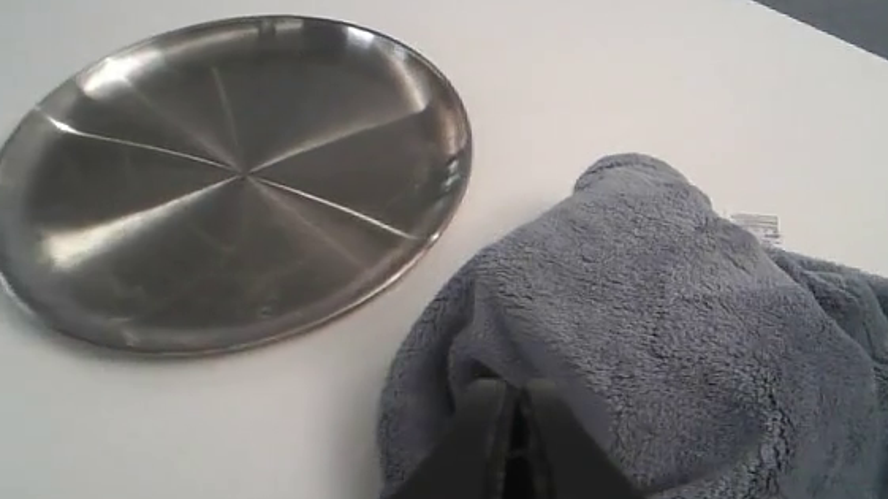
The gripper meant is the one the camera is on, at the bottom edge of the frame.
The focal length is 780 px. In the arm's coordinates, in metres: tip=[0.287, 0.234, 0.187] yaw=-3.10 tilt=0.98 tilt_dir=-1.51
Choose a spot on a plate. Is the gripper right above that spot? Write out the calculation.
Plate: pixel (222, 173)
Where the gripper would land: below the picture
Error right in the picture ≈ -0.165 m
Error up in the picture ≈ 0.263 m
Picture right, in the arm's axes = (cos(yaw), sin(yaw)) = (cos(-3.10), sin(-3.10)) = (-0.999, -0.042)
Picture up, in the arm's axes = (-sin(yaw), cos(yaw)) = (0.042, -0.999)
Move = error right × picture right + error up × picture up = -0.165 × (-0.999, -0.042) + 0.263 × (0.042, -0.999) = (0.176, -0.256) m
Target = tip + move = (0.287, 0.234) + (0.176, -0.256) = (0.463, -0.022) m
Distance to move = √(0.176² + (-0.256)²) = 0.311 m
Lined up (within 0.02 m)? 0.311 ≥ 0.02, so no
